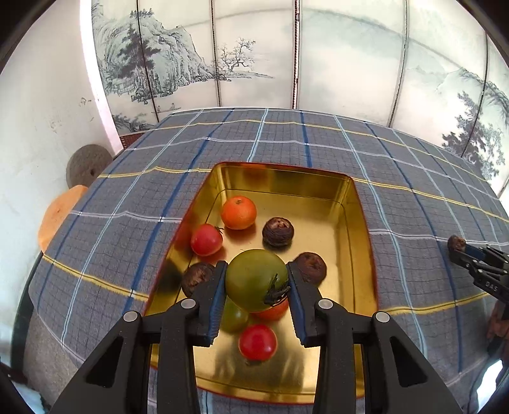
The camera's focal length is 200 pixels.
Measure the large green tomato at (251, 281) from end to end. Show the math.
Real size ≈ 3.5 cm
Endpoints: (235, 304), (273, 253)
Apparent size = sqrt((273 - 235)^2 + (304 - 253)^2) = 64 px
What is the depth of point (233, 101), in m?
0.980
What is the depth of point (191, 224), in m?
0.196
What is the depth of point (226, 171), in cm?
24.8
